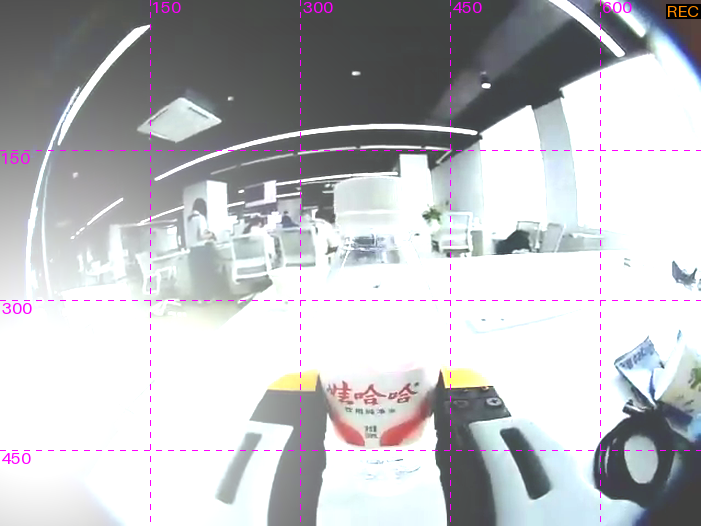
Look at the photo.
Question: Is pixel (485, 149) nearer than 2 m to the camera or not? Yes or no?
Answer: No

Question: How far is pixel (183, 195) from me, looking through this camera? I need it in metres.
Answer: 3.91

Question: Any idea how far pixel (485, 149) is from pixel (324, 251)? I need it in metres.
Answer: 3.64

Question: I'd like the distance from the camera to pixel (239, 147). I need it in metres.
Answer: 3.35

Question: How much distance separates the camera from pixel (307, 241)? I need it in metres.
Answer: 2.29

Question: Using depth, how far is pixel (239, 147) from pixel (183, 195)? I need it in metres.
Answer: 2.14

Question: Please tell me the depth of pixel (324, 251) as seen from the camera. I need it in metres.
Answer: 2.46

